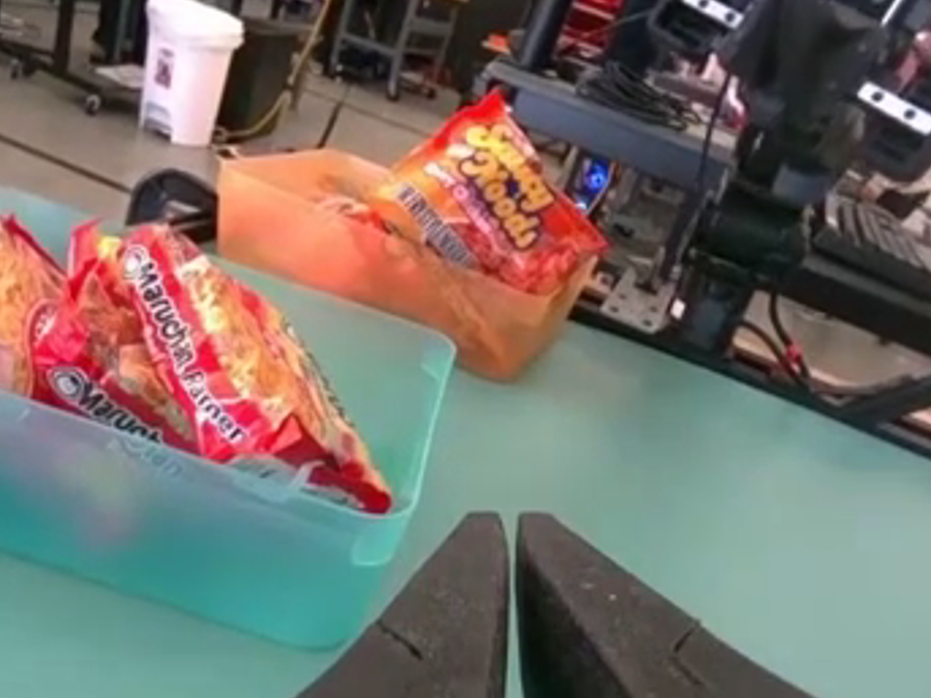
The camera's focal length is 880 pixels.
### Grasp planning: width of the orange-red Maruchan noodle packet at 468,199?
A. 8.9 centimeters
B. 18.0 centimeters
A.

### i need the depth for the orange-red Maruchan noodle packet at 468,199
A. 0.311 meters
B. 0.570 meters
B.

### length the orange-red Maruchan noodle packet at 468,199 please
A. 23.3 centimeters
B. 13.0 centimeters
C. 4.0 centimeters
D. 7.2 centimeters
B.

